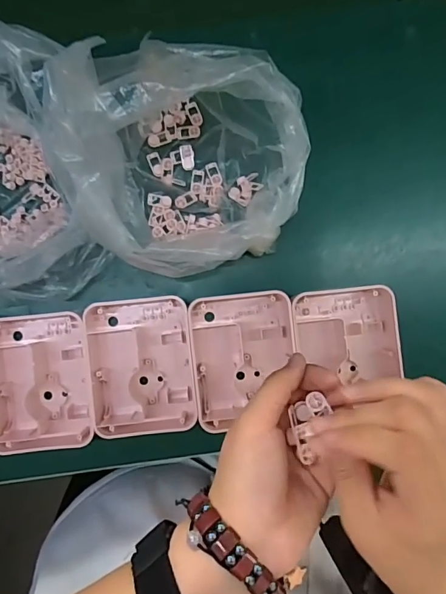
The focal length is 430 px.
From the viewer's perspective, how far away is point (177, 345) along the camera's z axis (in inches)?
17.07

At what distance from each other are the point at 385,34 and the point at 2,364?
521 millimetres

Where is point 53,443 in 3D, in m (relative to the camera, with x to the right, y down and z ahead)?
(-0.163, 0.140, 0.409)

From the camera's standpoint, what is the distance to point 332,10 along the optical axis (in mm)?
460

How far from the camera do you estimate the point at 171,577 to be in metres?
0.211

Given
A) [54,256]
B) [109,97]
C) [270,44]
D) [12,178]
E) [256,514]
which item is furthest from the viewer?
[270,44]

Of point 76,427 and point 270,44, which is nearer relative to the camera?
point 76,427

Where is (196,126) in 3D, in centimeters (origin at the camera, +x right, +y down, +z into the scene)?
(-2.7, -17.4, 43.5)

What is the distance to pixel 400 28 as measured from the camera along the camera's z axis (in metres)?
0.445

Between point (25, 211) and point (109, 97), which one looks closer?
point (109, 97)

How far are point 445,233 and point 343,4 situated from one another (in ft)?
0.875

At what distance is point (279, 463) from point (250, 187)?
0.281 meters

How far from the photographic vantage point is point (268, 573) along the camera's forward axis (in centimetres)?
21.2

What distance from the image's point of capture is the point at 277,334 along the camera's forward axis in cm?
43.5

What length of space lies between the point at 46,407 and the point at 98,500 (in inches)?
4.52

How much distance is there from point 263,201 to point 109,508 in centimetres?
33.3

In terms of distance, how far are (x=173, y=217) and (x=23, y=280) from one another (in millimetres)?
155

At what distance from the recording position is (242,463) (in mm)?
226

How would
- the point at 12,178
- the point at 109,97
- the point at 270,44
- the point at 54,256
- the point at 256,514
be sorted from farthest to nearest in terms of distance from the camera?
1. the point at 270,44
2. the point at 12,178
3. the point at 54,256
4. the point at 109,97
5. the point at 256,514

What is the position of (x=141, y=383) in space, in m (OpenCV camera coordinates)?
(-0.083, 0.088, 0.435)

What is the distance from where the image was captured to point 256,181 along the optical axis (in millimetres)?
425

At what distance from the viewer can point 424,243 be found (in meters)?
0.443

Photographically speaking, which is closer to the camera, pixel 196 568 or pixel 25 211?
pixel 196 568
